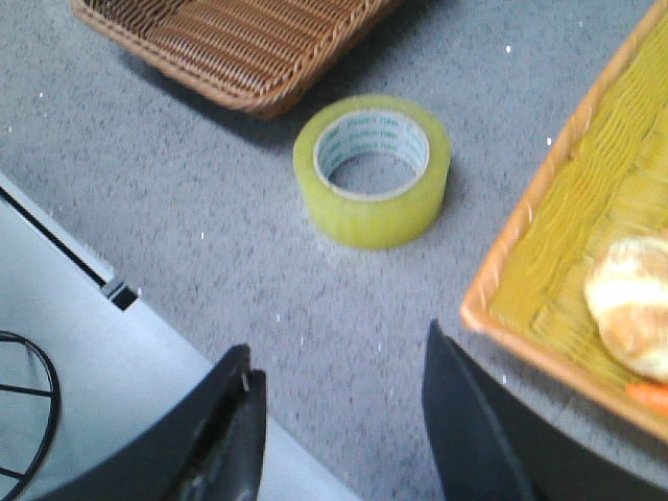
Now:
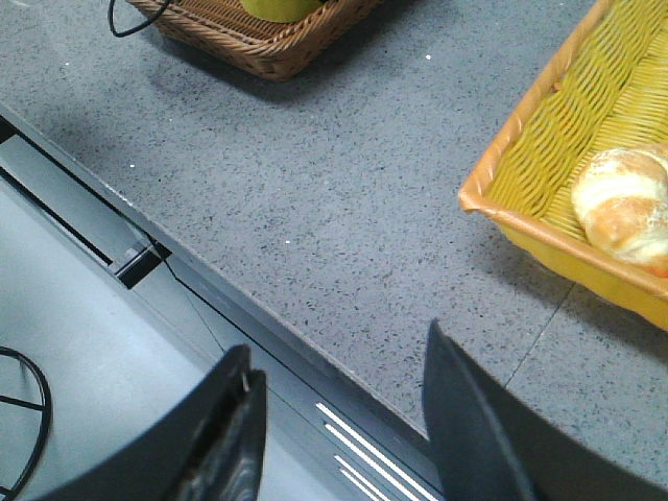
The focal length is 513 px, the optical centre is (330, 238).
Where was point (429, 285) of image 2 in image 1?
hidden
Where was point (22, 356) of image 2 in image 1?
[28, 341]
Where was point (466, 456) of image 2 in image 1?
on the gripper
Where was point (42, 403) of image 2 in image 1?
[50, 389]
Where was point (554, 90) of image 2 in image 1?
[570, 158]
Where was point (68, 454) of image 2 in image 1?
[78, 440]
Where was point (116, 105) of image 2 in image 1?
[94, 149]
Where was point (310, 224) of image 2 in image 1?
[302, 297]
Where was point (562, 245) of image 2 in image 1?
[572, 383]
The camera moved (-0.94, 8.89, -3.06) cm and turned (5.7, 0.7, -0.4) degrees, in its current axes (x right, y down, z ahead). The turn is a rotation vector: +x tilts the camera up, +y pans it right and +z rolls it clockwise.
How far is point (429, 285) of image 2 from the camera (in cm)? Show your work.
Same point in image 1: hidden, so can't triangulate
Depth by eye ≈ 35.0 cm
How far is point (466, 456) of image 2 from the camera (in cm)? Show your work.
Same point in image 1: it moves with the camera, so can't triangulate
Depth by eye ≈ 8.4 cm
